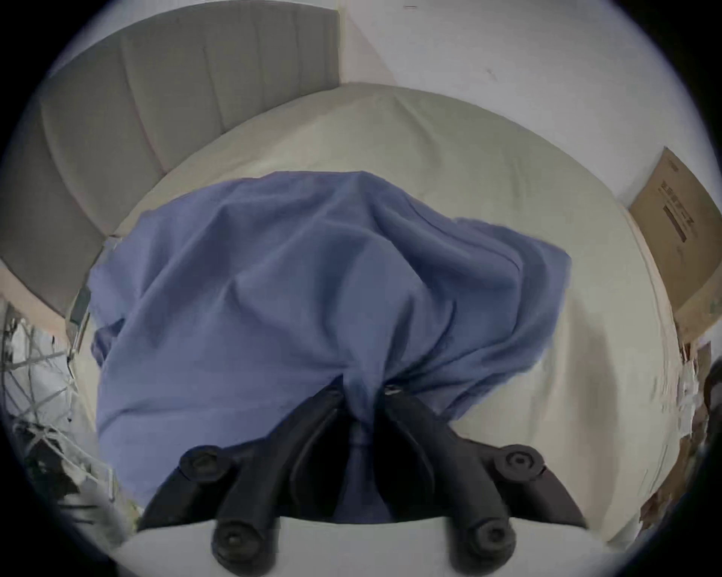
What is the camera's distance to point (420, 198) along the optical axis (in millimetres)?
187

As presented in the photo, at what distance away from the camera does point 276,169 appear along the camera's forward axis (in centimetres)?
21.0

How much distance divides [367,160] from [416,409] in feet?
0.801

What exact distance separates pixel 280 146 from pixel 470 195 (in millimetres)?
255

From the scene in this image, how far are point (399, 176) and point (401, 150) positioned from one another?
7.2 centimetres

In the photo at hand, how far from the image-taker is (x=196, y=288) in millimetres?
137

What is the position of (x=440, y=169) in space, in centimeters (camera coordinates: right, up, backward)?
(9.5, 14.4, -21.9)

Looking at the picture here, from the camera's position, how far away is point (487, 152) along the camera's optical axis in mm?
270

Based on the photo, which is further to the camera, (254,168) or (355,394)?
(254,168)

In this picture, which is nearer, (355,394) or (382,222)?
(355,394)

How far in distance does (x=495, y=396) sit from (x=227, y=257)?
0.219 meters

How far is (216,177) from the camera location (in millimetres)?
211

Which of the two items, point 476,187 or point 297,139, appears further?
point 297,139

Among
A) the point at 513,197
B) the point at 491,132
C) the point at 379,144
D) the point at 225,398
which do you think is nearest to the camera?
the point at 225,398

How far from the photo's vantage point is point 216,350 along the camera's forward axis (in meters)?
0.122

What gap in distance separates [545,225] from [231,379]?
34.1 centimetres

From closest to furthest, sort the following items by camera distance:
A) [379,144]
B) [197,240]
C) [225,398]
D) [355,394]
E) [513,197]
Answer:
[355,394] < [225,398] < [197,240] < [513,197] < [379,144]

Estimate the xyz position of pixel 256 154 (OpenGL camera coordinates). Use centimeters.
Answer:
(-14.6, 18.8, -23.5)

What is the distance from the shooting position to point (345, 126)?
0.284 m

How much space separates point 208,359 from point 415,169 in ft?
0.877

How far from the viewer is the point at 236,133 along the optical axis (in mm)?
300

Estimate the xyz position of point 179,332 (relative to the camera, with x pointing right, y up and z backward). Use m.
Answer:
(-0.143, -0.034, -0.127)

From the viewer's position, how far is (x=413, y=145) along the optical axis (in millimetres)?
250
